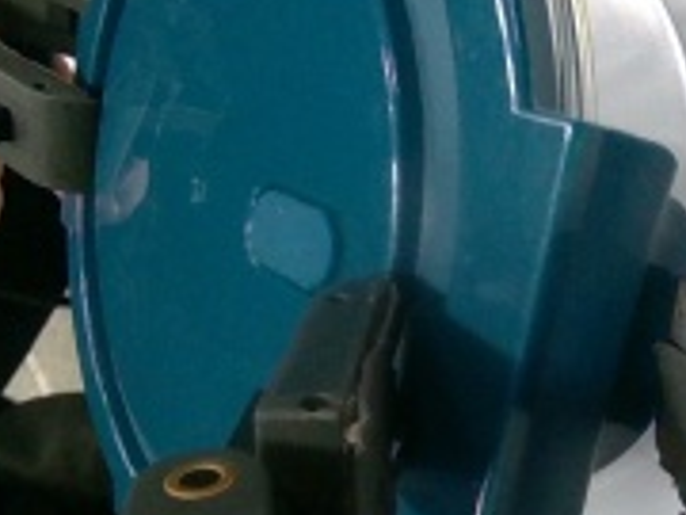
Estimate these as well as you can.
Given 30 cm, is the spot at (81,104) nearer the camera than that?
Yes.
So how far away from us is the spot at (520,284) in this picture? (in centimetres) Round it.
It's roughly 10 cm from the lens.
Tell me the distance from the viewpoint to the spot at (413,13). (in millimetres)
Maybe 99 mm.
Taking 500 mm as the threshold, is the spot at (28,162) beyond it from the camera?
No.
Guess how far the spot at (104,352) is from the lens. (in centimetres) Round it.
Estimated at 20 cm.
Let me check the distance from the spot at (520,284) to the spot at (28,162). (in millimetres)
My estimate is 135 mm.
